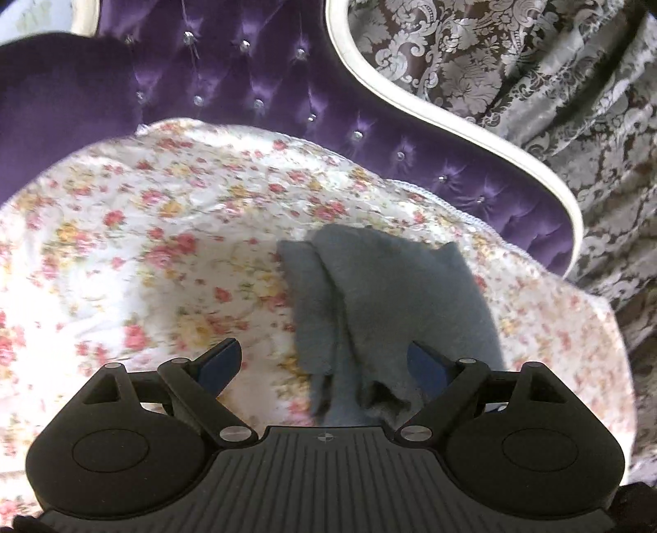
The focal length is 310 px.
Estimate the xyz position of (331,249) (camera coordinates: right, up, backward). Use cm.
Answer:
(0.6, 2.2, -28.7)

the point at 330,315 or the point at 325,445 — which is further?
the point at 330,315

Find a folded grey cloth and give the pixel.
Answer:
(394, 295)

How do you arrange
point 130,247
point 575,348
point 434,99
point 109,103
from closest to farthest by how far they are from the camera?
point 130,247
point 109,103
point 575,348
point 434,99

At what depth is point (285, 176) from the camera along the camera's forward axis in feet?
1.380

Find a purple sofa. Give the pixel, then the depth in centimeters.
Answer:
(246, 94), 46.7 centimeters

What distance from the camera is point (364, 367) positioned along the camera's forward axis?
22.6cm

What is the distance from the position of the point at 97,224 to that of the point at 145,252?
6.8 centimetres

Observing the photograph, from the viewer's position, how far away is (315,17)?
15.85 inches

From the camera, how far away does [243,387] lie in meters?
0.206

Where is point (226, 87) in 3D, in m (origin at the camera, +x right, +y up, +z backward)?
(-0.172, 0.329, -0.447)

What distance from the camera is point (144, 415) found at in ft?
0.200

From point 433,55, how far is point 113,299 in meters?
0.657

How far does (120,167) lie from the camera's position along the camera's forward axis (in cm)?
29.9

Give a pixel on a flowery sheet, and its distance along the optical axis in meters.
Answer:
(164,246), 0.257 meters

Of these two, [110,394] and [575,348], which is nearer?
[110,394]

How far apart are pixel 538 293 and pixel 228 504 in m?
0.657

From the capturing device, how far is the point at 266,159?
0.431 m

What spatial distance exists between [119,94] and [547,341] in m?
0.809

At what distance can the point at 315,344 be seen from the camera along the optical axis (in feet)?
0.779
